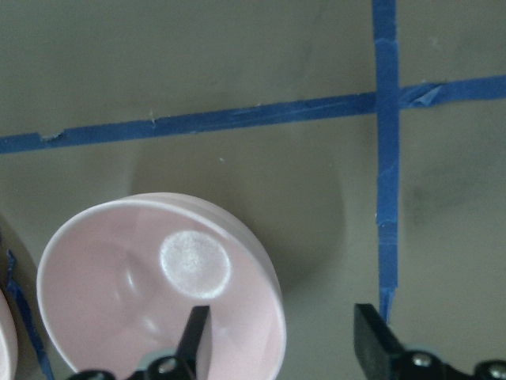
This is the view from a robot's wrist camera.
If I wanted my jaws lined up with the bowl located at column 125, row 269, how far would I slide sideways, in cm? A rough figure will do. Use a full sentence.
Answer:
The left/right gap between the gripper fingers and the bowl located at column 125, row 269 measures 9 cm left.
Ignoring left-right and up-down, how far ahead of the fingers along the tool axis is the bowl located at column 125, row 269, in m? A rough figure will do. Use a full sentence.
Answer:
The fingertips would come level with the bowl located at column 125, row 269 after a forward move of 0.05 m.
